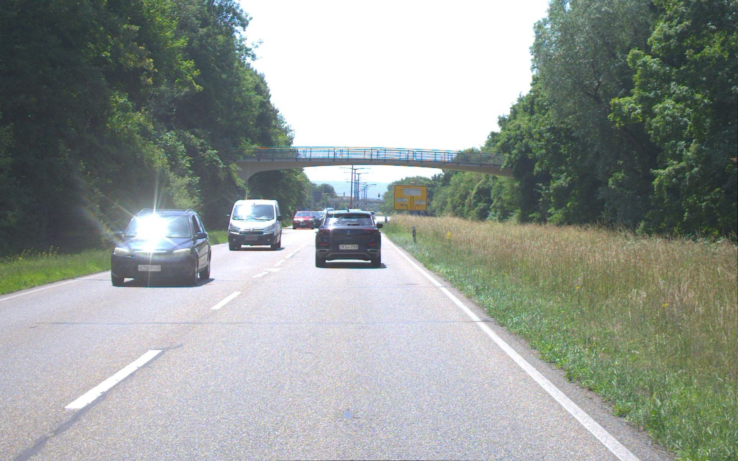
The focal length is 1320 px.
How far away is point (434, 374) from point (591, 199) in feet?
221

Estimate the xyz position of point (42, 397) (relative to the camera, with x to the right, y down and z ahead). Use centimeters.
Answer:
(-261, 138, 1059)

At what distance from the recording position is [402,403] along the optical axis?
10401mm

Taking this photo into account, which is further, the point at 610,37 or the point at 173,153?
the point at 173,153

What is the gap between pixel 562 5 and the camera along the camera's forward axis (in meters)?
66.0

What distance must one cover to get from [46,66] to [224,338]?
95.4 ft

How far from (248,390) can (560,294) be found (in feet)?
39.9

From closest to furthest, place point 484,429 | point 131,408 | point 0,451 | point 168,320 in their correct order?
point 0,451
point 484,429
point 131,408
point 168,320

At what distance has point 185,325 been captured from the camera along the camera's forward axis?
17248 millimetres

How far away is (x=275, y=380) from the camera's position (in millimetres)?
11839

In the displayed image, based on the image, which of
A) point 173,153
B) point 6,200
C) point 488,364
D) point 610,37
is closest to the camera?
point 488,364

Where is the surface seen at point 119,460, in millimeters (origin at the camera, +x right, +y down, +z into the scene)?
(-1505, 1419, 8036)

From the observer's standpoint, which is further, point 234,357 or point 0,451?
point 234,357

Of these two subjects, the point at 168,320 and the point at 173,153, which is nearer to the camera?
the point at 168,320

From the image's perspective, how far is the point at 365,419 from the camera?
9.77 metres

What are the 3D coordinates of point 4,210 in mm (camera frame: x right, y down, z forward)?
(-11215, -467, 40847)

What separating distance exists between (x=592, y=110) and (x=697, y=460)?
59.8 metres

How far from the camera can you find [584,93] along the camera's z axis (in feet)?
216

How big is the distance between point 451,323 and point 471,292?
6.41m

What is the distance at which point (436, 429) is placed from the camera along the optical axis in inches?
361

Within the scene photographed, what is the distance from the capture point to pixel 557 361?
13.2 metres

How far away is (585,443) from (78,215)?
135 ft

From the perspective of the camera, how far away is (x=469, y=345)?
15.0 m
